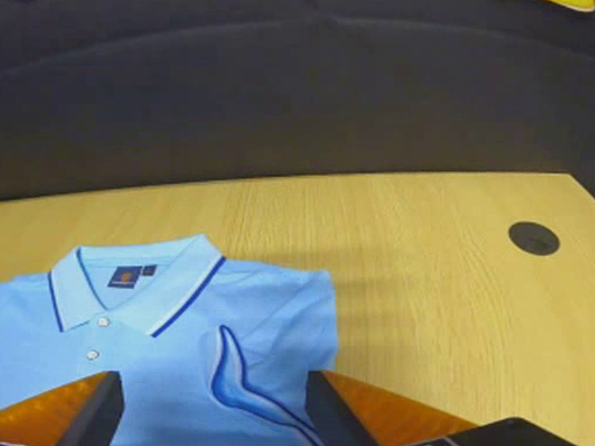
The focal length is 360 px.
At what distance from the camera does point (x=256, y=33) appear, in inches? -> 10.2 in
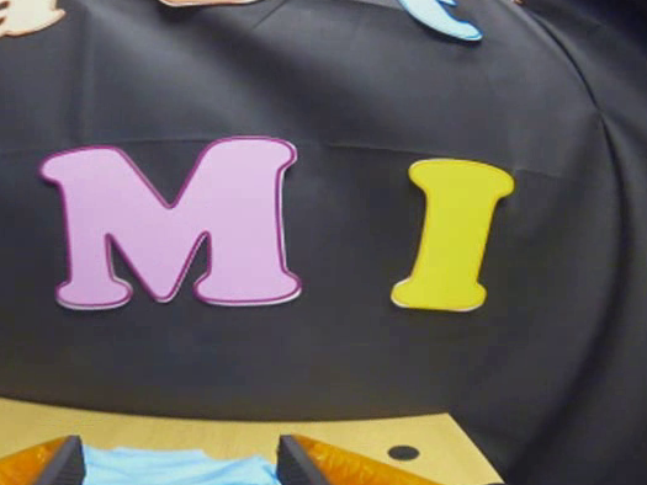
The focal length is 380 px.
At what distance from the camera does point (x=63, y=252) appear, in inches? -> 18.1 in
